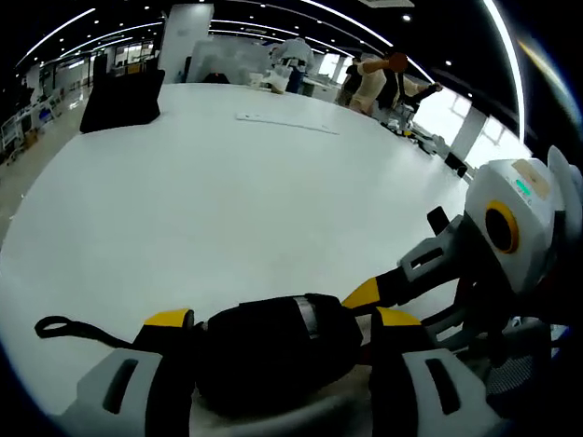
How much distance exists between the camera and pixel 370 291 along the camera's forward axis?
141 mm

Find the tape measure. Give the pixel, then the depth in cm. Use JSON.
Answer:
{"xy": [275, 351], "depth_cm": 5.8}

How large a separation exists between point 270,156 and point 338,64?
21.833ft

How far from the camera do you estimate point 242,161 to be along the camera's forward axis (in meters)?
0.292

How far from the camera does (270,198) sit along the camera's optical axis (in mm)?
248

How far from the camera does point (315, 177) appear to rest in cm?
31.8

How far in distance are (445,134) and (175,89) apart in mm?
5053

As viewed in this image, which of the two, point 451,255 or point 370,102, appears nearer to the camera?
point 451,255

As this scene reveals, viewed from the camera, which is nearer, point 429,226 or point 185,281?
point 185,281

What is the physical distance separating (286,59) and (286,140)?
2.488 metres

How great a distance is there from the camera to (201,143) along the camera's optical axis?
0.301 m

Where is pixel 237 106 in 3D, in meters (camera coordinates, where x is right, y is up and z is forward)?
(-0.161, 0.335, 0.507)

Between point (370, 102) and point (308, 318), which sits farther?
point (370, 102)

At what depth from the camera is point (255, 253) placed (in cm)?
18.4

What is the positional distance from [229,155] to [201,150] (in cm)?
5.0

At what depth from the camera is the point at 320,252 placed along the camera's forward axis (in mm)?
208

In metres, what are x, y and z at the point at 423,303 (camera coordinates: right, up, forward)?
(0.168, -0.108, 0.193)

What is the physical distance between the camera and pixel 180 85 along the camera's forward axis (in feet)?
2.116
